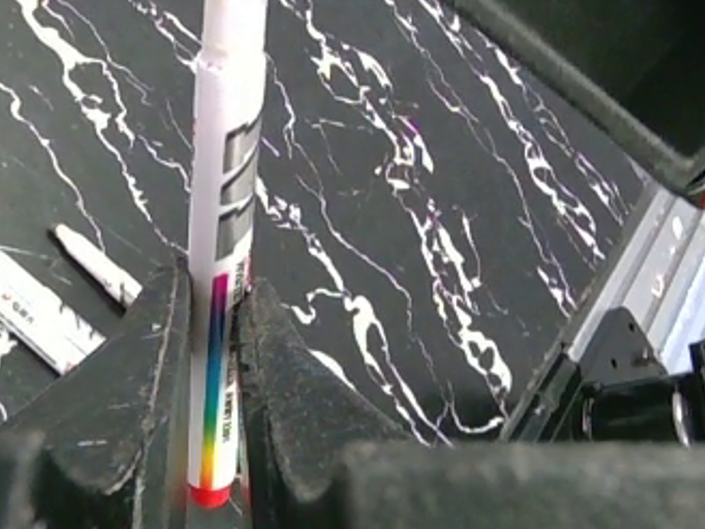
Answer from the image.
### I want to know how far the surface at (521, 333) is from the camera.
0.502 meters

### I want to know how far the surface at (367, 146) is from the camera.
0.451 meters

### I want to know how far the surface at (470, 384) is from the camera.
0.454 meters

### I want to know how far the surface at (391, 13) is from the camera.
0.506 meters

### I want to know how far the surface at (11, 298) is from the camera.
0.277 meters

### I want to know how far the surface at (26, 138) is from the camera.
0.307 meters

